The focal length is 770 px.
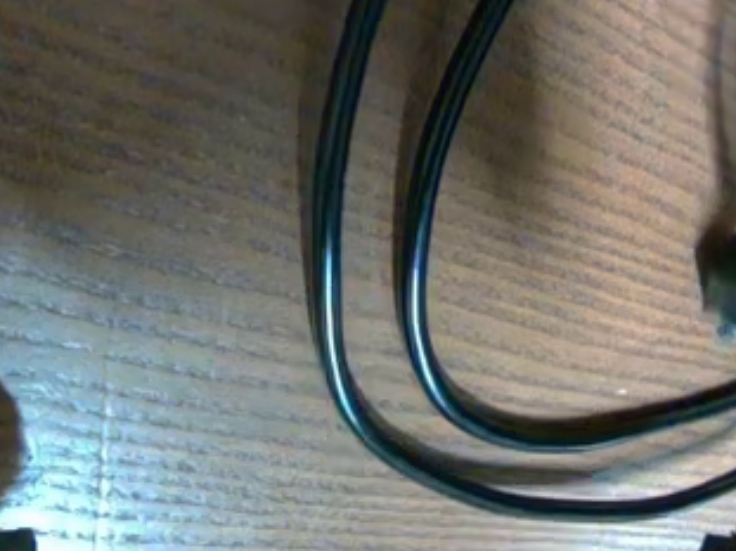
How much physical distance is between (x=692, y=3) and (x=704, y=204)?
1.57 inches

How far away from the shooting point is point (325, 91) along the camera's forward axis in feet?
0.363

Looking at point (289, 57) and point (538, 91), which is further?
point (538, 91)

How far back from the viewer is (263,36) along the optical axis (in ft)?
0.343

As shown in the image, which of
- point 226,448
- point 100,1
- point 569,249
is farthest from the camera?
point 569,249

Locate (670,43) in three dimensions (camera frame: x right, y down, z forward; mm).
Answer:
(55, -42, 140)

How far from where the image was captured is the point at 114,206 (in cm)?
10.1

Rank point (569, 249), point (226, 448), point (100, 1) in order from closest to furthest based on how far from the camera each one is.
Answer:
point (100, 1), point (226, 448), point (569, 249)

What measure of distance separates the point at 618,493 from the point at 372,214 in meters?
0.094

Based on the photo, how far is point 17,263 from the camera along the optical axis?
97 mm

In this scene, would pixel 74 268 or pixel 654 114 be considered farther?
pixel 654 114

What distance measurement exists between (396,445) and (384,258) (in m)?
0.034

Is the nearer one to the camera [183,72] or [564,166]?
[183,72]

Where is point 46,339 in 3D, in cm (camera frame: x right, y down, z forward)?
(-4.3, 0.8, 10.1)

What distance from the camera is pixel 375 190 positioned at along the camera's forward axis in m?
0.119

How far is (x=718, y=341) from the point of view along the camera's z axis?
0.172 metres

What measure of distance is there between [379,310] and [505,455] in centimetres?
4.5

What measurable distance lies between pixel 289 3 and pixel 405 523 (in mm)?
92

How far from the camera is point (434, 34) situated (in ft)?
0.383

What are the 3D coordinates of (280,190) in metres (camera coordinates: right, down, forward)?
(-0.013, -0.012, 0.112)

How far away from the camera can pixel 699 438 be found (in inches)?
7.05

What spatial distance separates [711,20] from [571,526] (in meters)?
0.106

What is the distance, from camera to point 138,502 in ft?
0.375
